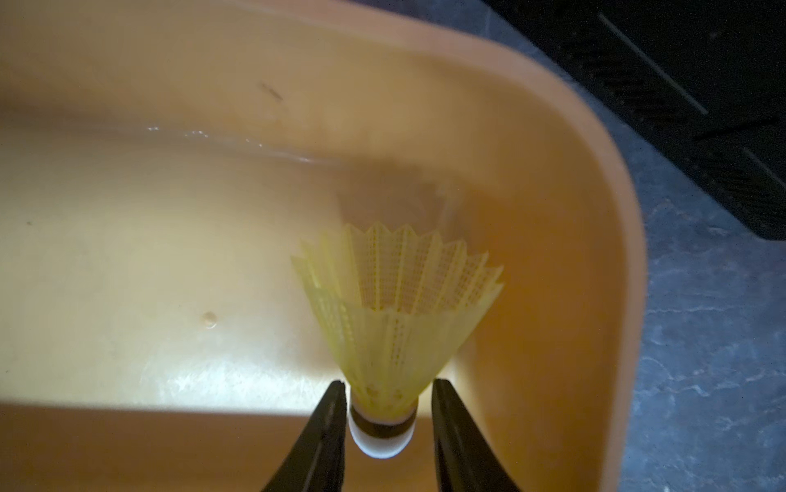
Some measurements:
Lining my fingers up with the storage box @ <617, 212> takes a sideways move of 2in right.
